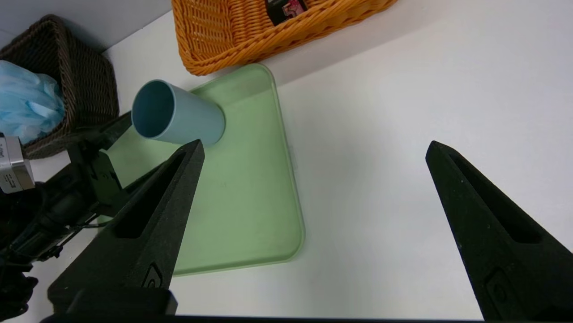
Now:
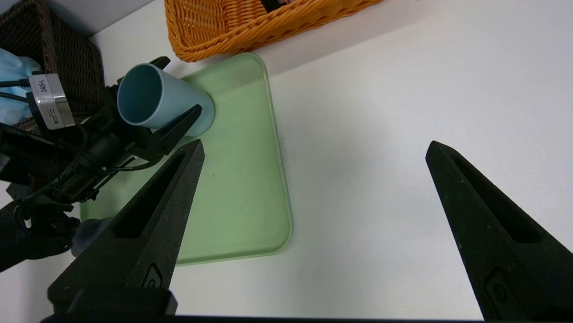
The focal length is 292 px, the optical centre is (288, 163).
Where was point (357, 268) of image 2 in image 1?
[370, 273]
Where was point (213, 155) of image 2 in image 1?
[224, 165]
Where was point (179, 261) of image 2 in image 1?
[194, 269]
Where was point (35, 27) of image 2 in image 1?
[52, 46]
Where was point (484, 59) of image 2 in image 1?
[491, 64]
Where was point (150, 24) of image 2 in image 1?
[159, 37]
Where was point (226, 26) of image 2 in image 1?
[233, 38]
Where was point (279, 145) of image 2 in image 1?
[288, 153]
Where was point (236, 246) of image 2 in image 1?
[249, 253]
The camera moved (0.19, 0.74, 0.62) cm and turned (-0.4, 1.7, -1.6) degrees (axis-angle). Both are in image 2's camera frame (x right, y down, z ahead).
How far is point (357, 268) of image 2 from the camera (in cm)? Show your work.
In image 1: (370, 273)
Lens distortion: small
Corrected for the turn = (370, 273) rotated by (0.4, -1.7, 1.6) degrees = (357, 272)
Shift in y = 272 − 268 = 4 px, too small to triangulate
Estimated depth ≈ 32.2 cm
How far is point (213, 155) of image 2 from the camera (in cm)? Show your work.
In image 1: (224, 165)
Lens distortion: small
Corrected for the turn = (224, 165) rotated by (0.4, -1.7, 1.6) degrees = (215, 161)
Shift in y = 161 − 155 = 6 px, too small to triangulate
Estimated depth ≈ 41.0 cm
